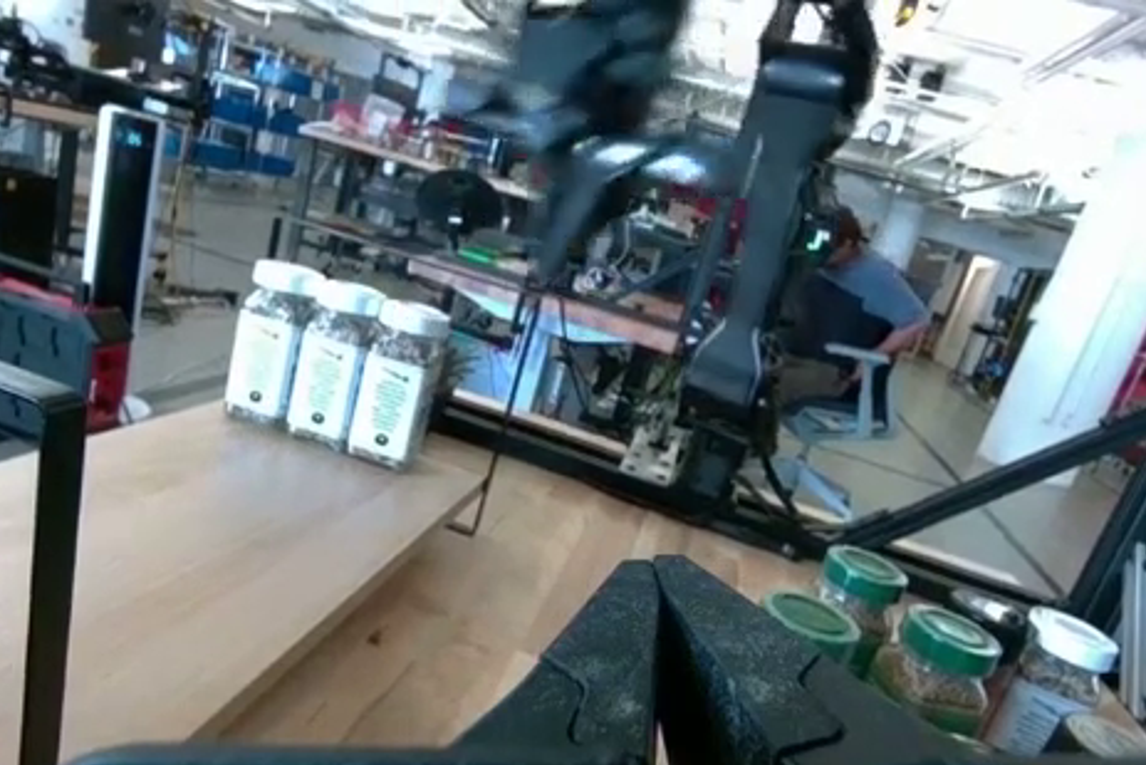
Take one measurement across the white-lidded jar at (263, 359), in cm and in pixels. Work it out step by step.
Actual size: about 11.0 cm
Edge pixels: (246, 419), (292, 265)
Size in pixels = sqrt((292 - 246)^2 + (419 - 265)^2) = 161 px
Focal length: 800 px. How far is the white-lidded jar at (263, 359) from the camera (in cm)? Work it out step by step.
Depth = focal length * actual size / size in pixels = 800 * 11.0 / 161 = 54.7 cm
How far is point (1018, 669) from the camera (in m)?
0.436
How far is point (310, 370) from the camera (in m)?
0.543
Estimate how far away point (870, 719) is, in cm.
6.2
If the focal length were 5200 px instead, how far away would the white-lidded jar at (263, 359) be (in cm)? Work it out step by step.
Depth = focal length * actual size / size in pixels = 5200 * 11.0 / 161 = 355.3 cm
